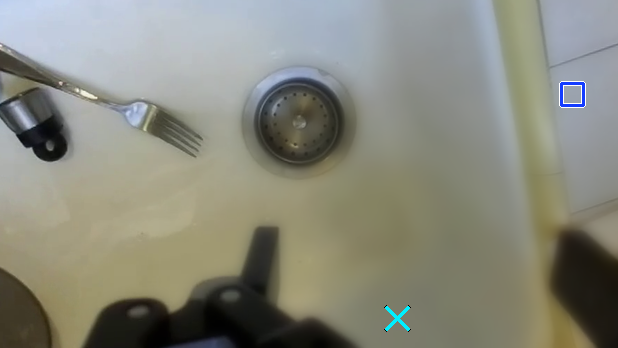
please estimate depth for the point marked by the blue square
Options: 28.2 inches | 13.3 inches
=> 13.3 inches
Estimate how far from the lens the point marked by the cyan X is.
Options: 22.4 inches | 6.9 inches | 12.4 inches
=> 22.4 inches
